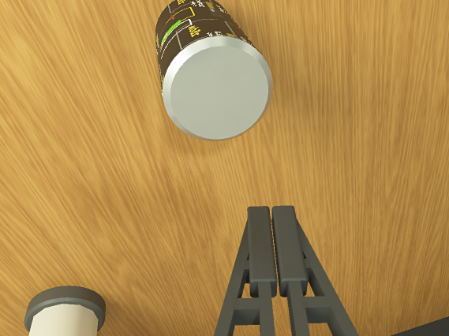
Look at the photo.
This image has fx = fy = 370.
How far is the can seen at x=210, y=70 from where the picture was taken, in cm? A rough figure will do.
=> 21 cm.
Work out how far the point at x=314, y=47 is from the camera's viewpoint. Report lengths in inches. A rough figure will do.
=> 13 in.
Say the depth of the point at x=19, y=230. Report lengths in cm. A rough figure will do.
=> 40 cm.
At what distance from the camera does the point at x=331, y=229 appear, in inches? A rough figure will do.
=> 19 in.
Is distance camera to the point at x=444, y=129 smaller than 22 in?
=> Yep.
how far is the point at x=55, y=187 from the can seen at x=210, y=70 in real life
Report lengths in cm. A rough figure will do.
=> 24 cm.
